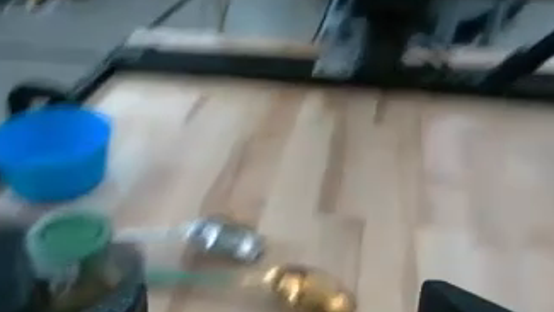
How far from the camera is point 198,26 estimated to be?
12.274 feet

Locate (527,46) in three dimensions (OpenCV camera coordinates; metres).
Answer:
(0.295, -0.127, 0.692)

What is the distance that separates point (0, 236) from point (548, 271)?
389mm

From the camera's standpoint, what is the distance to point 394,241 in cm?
46.2

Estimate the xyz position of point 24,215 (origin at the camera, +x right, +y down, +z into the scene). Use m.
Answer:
(-0.229, 0.054, 0.482)

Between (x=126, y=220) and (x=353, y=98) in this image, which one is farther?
(x=353, y=98)

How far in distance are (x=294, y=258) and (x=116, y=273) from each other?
0.18m

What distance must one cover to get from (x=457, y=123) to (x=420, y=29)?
13.2 centimetres

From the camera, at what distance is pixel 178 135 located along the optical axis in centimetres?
62.0

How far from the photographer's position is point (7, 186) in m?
0.52

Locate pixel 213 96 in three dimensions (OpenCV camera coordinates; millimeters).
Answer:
(-82, -75, 715)

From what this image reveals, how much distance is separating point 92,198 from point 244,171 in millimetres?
150

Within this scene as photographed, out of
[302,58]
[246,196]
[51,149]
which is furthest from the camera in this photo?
[302,58]

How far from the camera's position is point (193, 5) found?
428.7cm

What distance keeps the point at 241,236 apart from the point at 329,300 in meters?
0.09

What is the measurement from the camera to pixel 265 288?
408 millimetres

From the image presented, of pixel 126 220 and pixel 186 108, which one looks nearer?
pixel 126 220

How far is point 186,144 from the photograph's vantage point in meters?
0.60

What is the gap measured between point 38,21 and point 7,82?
116.5 centimetres

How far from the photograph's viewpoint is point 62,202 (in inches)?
19.78

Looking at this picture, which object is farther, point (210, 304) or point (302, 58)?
point (302, 58)

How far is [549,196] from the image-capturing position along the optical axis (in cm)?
52.4

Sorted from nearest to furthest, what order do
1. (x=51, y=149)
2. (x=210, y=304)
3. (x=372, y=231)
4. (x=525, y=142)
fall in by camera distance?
(x=210, y=304), (x=372, y=231), (x=51, y=149), (x=525, y=142)
